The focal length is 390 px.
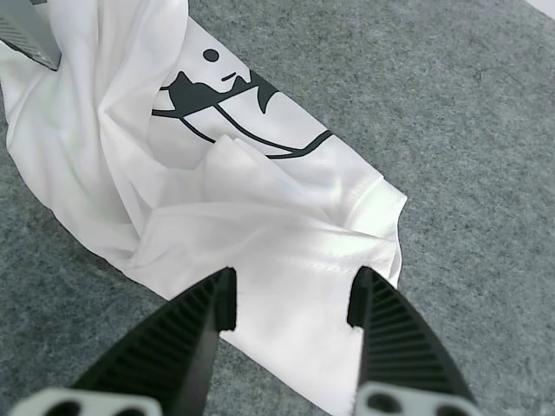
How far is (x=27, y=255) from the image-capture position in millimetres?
192

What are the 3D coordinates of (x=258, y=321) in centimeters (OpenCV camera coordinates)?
(-1.0, 4.6, 15.9)

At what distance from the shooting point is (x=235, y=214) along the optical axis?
0.164 meters

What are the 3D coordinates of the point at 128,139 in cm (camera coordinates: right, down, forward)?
(-7.3, -3.2, 18.5)

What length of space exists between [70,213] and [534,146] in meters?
0.277

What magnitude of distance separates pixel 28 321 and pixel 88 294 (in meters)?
0.028

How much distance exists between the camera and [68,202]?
18.4 cm

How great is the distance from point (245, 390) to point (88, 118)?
0.149 m

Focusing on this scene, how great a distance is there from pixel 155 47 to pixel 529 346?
0.256 meters

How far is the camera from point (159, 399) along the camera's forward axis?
7.8 cm

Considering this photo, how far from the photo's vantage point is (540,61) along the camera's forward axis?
0.927 feet

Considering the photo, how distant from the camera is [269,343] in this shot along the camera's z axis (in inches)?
6.32

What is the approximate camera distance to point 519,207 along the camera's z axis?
0.240 metres

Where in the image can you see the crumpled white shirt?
(261,209)

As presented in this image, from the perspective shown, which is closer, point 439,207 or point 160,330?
point 160,330

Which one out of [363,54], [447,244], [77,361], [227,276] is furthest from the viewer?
[363,54]

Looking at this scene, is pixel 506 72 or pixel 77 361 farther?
pixel 506 72

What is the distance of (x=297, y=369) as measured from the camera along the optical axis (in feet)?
0.532
